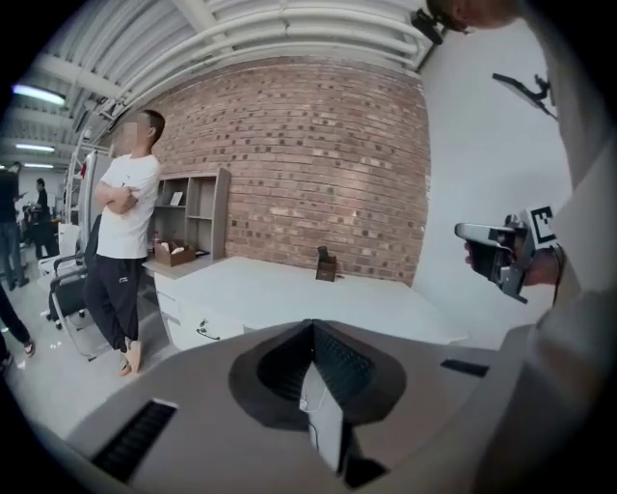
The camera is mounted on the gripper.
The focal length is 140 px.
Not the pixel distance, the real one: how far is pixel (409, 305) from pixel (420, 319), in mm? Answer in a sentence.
The distance from pixel (409, 305) to pixel (420, 319) is 119 mm.
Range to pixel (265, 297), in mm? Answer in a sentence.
From the lens, pixel (265, 297) is about 543 mm away.
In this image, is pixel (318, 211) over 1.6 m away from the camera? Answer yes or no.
No.
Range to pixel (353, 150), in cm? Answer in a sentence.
In camera coordinates, pixel (353, 150) has a depth of 81.9 cm.
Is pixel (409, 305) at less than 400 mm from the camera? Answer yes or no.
No.
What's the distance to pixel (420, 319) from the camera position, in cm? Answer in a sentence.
The camera sees pixel (420, 319) at a depth of 49.0 cm.
